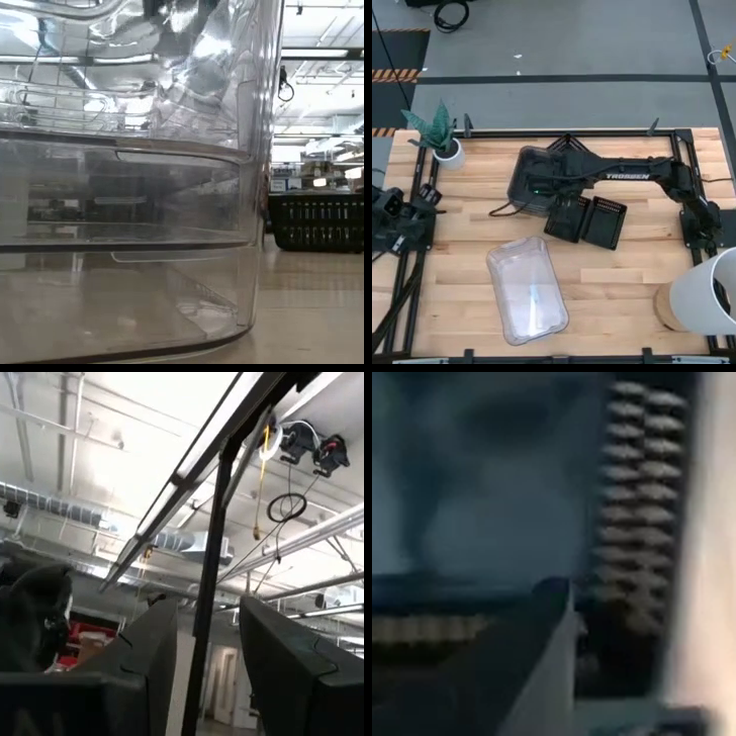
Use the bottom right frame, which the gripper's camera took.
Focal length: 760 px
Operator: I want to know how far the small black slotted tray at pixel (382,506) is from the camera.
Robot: It's 25.0cm away.
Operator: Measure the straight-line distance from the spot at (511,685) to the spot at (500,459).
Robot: Roughly 18.4cm.
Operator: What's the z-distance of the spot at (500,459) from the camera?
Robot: Around 25.1cm.
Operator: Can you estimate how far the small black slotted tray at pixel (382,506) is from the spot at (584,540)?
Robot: Approximately 6.8cm.
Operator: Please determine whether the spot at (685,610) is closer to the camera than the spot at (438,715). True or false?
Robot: False
